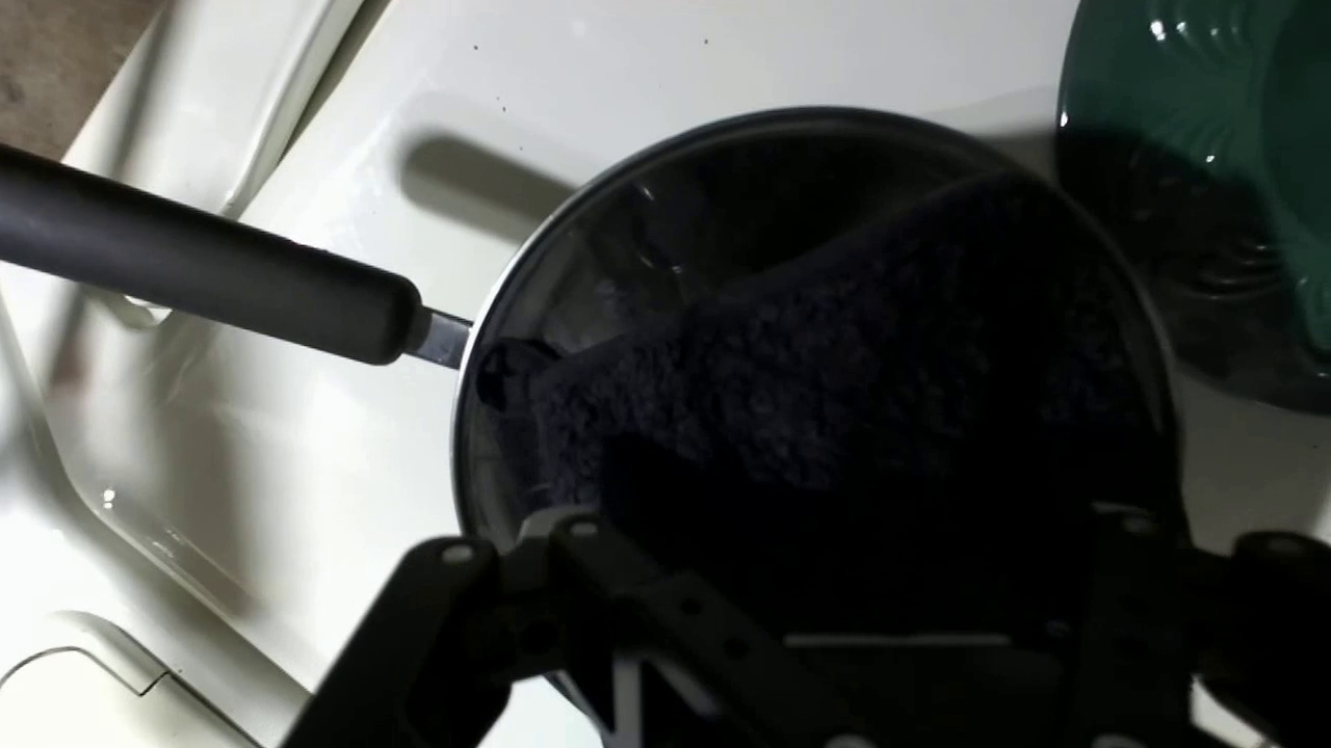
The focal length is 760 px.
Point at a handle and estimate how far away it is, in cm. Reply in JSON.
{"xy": [209, 255], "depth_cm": 19.9}
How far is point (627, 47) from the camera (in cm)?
29.7
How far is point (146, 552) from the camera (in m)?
0.371
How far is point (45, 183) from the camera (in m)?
0.191
